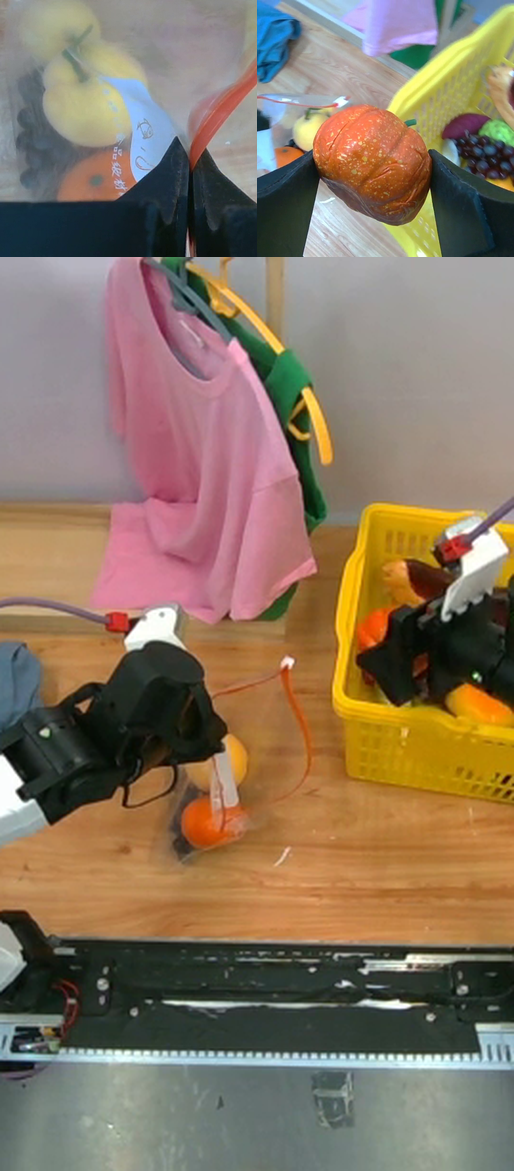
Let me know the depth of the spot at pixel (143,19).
~13.8 inches.

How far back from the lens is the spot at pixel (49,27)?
~12.8 inches.

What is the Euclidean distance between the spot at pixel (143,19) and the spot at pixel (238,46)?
~4.4 inches.

